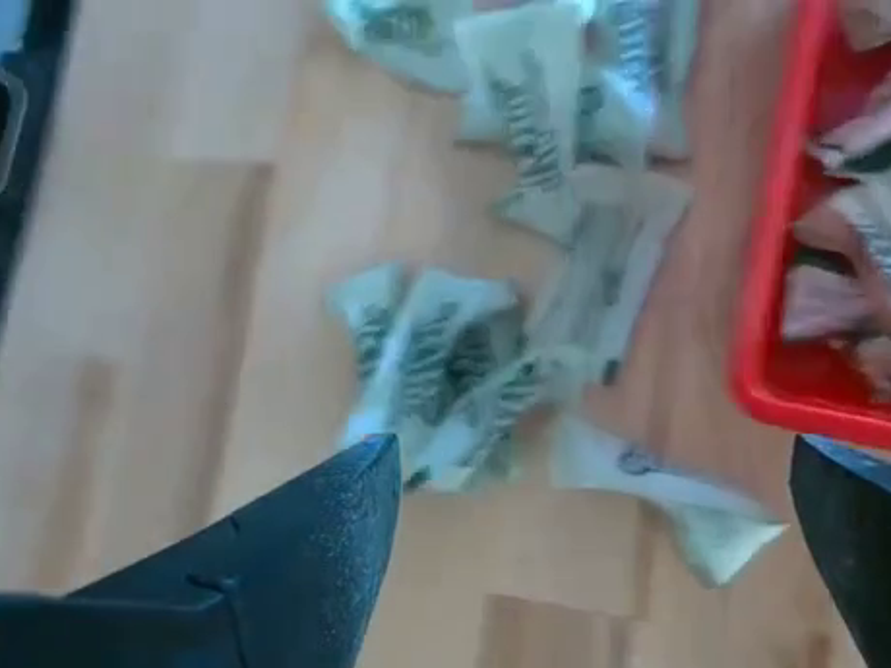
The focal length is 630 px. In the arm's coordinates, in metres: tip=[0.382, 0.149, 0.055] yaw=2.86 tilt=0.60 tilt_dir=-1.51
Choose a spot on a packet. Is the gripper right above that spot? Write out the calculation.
Packet: pixel (725, 525)
Where the gripper would land: (633, 464)
Gap right in the image ≈ 0.023 m
Gap up in the image ≈ -0.015 m
Image right, in the arm's axes = (cos(yaw), sin(yaw)) = (cos(2.86), sin(2.86)) = (-0.961, 0.278)
Image up, in the arm's axes = (-sin(yaw), cos(yaw)) = (-0.278, -0.961)
Move = gap right · image right + gap up · image up = 0.023 · (-0.961, 0.278) + (-0.015) · (-0.278, -0.961) = (-0.018, 0.021) m
Goal = tip + move = (0.382, 0.149) + (-0.018, 0.021) = (0.364, 0.170) m
Distance to move = √((-0.018)² + 0.021²) = 0.028 m
Lined up (within 0.02 m)? 0.028 ≥ 0.02, so no
